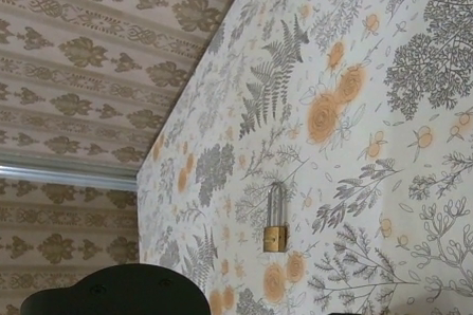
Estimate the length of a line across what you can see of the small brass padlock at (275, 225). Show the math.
Actual size ≈ 7.4 cm
Edges: (275, 183), (275, 252)
Apparent size = 252 - 183 = 69 px
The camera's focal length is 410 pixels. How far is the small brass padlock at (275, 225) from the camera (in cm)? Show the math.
Depth = focal length · actual size / apparent size = 410 · 7.4 / 69 = 44.0 cm
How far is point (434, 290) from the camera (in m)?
0.27
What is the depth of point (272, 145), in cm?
44.9
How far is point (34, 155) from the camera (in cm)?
89.2
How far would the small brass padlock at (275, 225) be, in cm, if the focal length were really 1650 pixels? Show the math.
Depth = focal length · actual size / apparent size = 1650 · 7.4 / 69 = 177.0 cm
